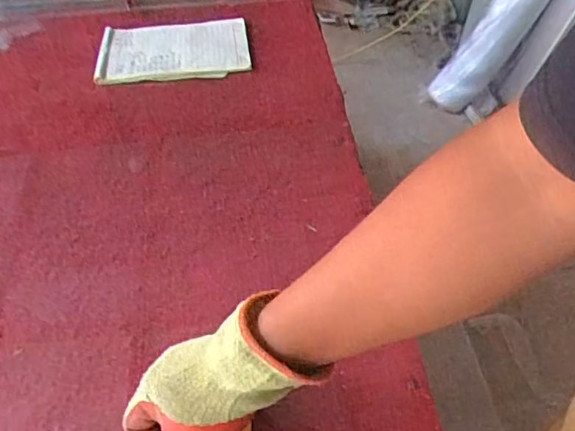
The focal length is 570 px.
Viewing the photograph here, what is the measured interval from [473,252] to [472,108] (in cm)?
220.8

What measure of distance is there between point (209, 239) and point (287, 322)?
0.31m

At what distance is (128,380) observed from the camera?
0.57m

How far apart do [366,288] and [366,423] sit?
0.20m

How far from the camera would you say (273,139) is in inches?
33.00

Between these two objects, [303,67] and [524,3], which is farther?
[524,3]

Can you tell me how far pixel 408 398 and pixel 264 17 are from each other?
875mm

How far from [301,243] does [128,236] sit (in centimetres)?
22.1

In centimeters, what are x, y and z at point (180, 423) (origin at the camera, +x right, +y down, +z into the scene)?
(-8.2, 15.9, 43.3)

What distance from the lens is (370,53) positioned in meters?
2.79

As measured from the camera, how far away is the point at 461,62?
7.611 feet

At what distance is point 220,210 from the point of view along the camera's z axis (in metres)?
0.75

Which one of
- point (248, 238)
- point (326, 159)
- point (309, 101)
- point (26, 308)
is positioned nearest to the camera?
point (26, 308)

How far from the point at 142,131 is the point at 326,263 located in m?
0.55

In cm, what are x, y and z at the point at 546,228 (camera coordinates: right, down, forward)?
(15.4, 0.8, 33.6)

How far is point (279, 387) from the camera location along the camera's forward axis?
1.380 ft

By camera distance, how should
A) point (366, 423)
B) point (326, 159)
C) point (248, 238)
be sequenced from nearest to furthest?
1. point (366, 423)
2. point (248, 238)
3. point (326, 159)

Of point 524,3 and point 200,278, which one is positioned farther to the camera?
point 524,3

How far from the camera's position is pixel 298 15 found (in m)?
1.16

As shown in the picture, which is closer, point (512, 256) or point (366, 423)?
point (512, 256)

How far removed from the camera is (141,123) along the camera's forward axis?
89.5 centimetres

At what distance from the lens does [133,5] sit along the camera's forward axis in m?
1.24

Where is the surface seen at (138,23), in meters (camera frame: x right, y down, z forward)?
(-0.333, -0.430, 1.267)
